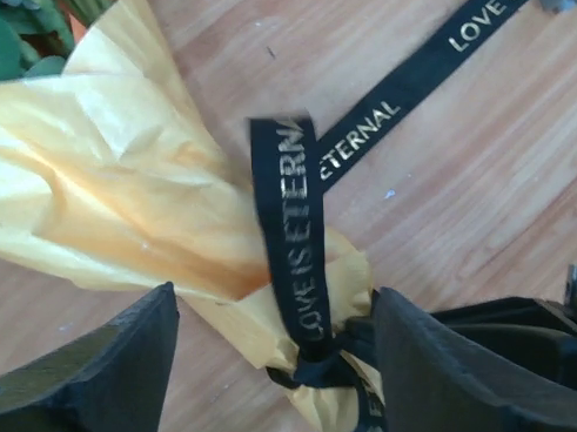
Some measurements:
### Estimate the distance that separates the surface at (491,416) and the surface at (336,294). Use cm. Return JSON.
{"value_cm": 14.7}

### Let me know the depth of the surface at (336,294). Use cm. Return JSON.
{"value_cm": 22.3}

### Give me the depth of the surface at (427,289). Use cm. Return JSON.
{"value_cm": 29.0}

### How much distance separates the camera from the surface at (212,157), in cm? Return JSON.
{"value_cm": 21.4}

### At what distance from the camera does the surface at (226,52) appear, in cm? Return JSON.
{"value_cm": 28.1}

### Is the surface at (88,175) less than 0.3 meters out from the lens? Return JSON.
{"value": true}

